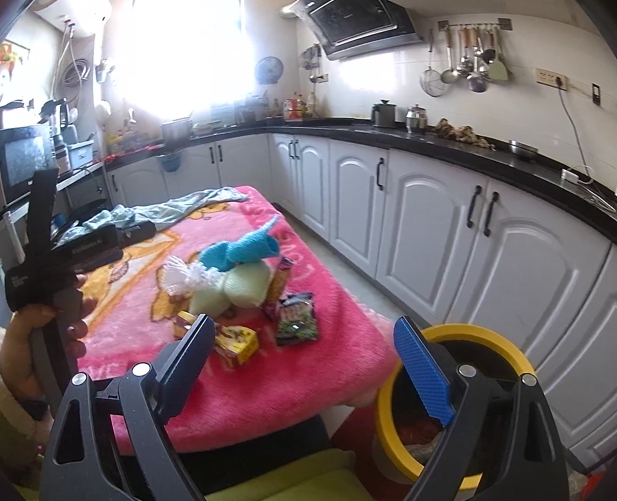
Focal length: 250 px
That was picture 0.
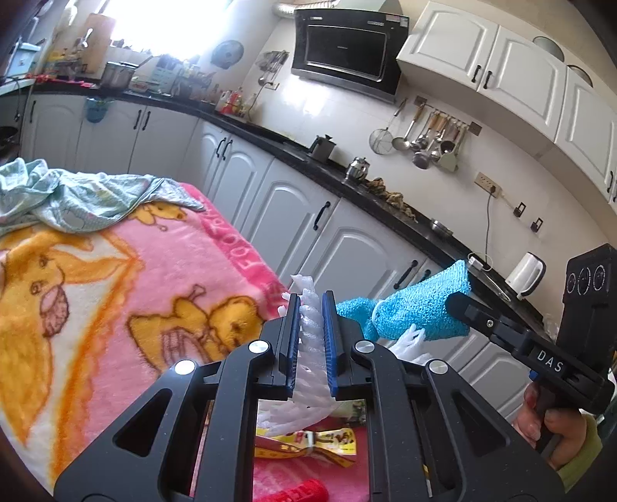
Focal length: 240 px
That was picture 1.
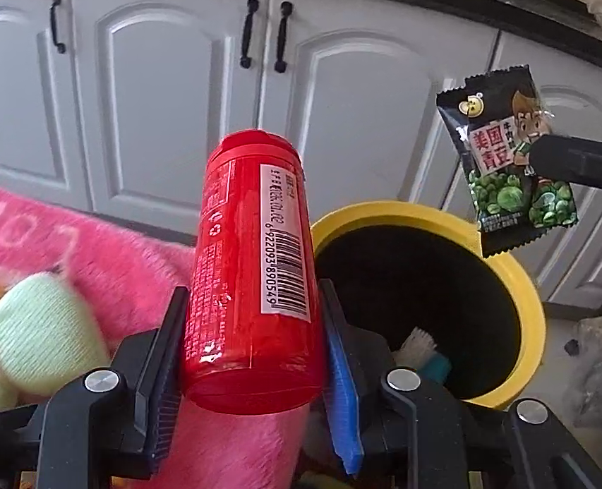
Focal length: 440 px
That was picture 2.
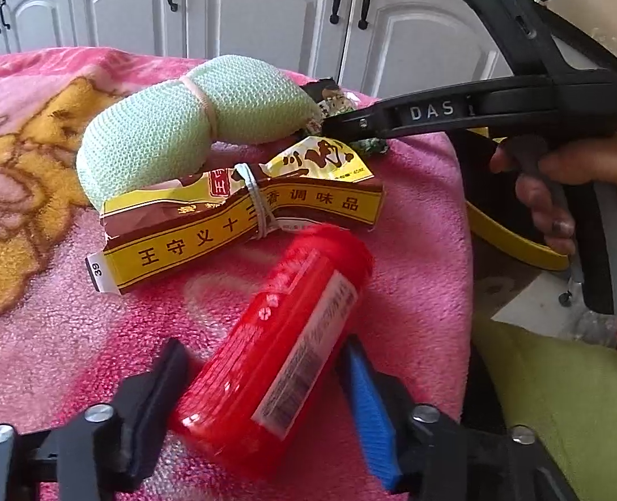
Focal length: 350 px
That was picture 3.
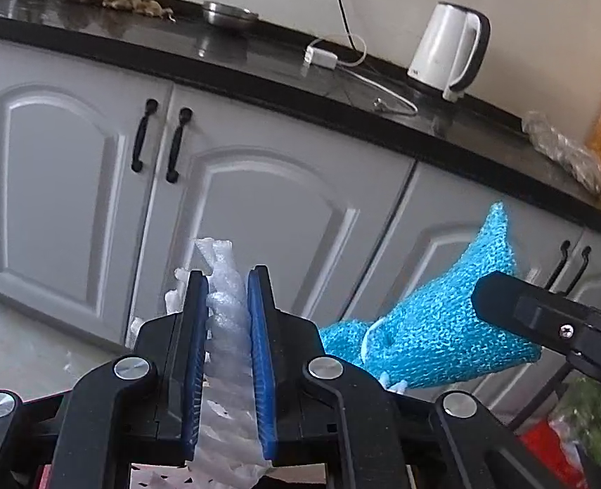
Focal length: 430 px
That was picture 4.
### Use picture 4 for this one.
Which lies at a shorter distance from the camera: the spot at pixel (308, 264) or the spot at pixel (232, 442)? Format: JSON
{"answer": "spot at pixel (232, 442)"}

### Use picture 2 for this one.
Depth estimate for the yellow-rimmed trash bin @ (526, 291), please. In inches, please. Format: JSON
{"answer_in": 17.0}

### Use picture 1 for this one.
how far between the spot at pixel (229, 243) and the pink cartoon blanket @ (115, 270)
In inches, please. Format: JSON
{"answer_in": 10.1}

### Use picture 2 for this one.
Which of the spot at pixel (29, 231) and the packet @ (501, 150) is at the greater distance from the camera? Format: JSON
{"answer": "spot at pixel (29, 231)"}

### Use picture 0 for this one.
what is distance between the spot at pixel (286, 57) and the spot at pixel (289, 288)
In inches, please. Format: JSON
{"answer_in": 100.4}

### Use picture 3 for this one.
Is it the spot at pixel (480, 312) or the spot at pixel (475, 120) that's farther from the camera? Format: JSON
{"answer": "spot at pixel (480, 312)"}

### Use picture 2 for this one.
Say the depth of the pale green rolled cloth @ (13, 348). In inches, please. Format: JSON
{"answer_in": 7.5}

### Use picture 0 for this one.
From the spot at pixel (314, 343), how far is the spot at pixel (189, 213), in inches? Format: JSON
{"answer_in": 22.9}

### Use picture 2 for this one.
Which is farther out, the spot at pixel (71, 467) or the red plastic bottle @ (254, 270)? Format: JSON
{"answer": "red plastic bottle @ (254, 270)"}

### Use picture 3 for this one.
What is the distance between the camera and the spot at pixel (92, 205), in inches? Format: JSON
{"answer_in": 6.1}

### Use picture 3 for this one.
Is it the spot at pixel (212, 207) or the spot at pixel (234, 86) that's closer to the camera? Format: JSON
{"answer": "spot at pixel (212, 207)"}

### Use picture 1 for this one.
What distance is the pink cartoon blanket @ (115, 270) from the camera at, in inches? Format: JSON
{"answer_in": 10.4}

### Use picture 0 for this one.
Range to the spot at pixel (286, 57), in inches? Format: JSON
{"answer_in": 76.0}

